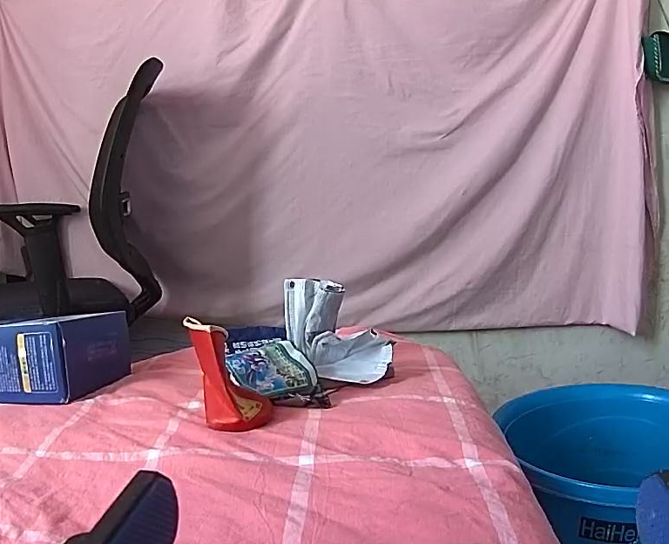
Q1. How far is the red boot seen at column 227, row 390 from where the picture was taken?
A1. roughly 14.5 inches

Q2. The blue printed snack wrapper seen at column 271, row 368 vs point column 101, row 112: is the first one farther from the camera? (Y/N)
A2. N

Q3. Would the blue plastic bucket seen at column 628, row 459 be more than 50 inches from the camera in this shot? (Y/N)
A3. N

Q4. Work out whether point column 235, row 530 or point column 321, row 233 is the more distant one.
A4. point column 321, row 233

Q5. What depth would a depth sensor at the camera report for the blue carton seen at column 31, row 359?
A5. roughly 17.3 inches

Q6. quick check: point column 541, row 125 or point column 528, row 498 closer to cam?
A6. point column 528, row 498

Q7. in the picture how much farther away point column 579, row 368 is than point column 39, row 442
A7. roughly 39.4 inches

